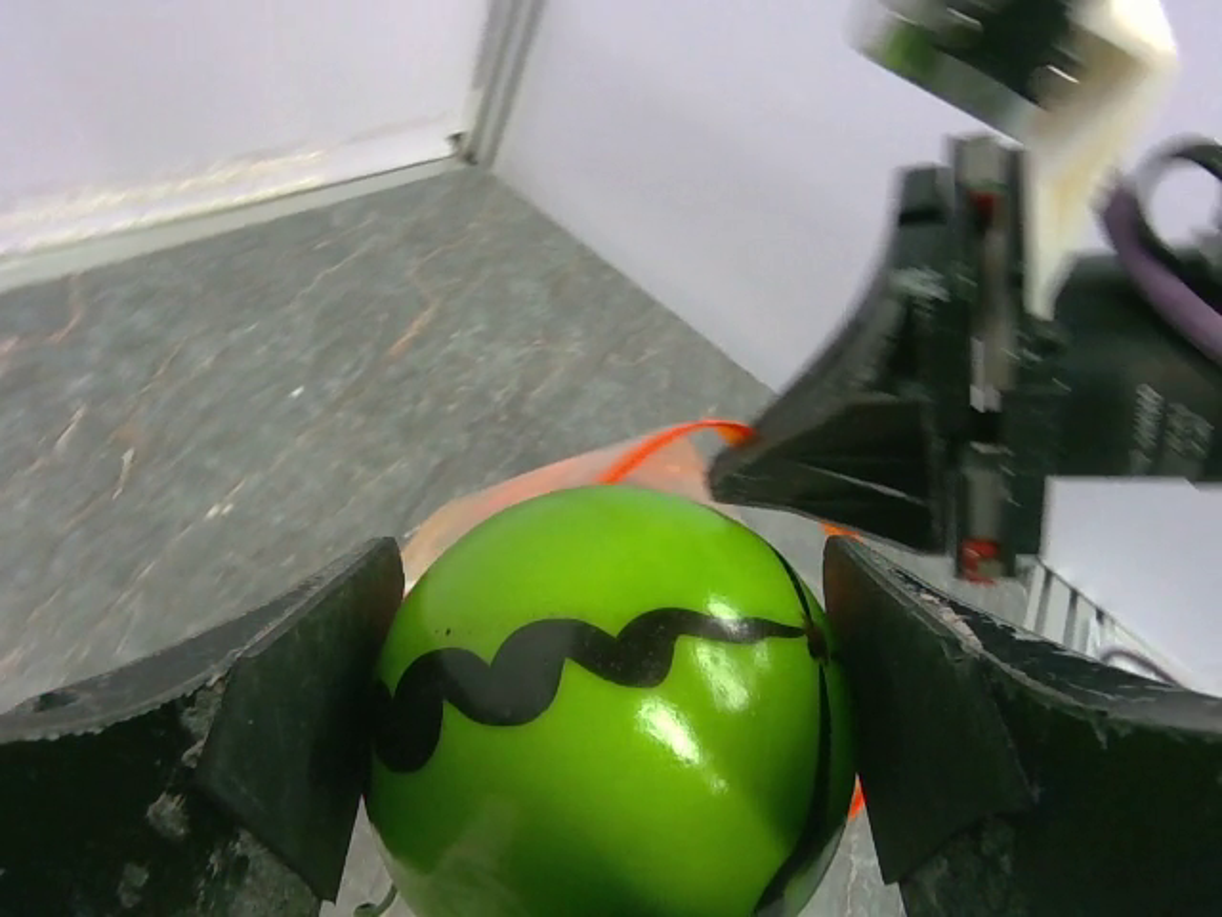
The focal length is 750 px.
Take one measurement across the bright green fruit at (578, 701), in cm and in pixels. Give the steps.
Real span ≈ 6.9 cm
Edge pixels: (379, 701), (844, 701)
Apparent span = 844 - 379 = 465 px
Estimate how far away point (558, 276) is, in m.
0.719
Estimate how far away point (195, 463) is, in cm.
44.1
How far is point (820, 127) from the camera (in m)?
0.641
